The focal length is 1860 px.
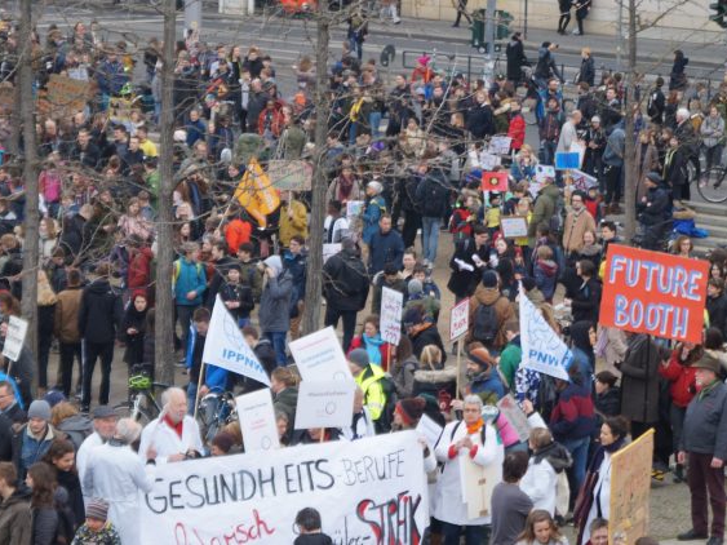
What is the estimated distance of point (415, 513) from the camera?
1404cm

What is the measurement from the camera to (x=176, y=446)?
14.4 meters

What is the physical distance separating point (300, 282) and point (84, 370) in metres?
2.98

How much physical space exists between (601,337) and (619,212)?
9700 mm

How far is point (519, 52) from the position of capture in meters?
34.5

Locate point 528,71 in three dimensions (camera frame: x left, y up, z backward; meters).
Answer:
(-3.31, 4.02, -37.30)

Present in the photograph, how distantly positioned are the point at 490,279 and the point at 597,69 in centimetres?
2150

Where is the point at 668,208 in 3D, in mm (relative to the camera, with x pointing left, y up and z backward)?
(-4101, 860, -25044)

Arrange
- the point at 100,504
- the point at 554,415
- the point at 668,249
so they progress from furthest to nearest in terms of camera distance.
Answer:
the point at 668,249, the point at 554,415, the point at 100,504

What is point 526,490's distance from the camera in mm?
13799

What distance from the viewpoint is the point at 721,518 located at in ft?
48.0

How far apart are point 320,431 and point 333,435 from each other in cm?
16

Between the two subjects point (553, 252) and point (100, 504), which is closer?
point (100, 504)

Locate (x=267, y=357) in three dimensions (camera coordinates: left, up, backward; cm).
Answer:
(89, -78, -1729)

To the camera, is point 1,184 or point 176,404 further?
point 1,184

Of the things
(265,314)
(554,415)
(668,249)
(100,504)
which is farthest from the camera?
(668,249)

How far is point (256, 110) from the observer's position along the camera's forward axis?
97.6 feet

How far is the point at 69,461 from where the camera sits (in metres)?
13.3

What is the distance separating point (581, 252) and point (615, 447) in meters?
8.36

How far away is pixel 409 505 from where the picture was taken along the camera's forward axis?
14.0 metres

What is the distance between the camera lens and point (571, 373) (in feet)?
50.2

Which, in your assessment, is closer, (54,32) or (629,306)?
(629,306)

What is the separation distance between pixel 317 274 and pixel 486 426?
184 inches
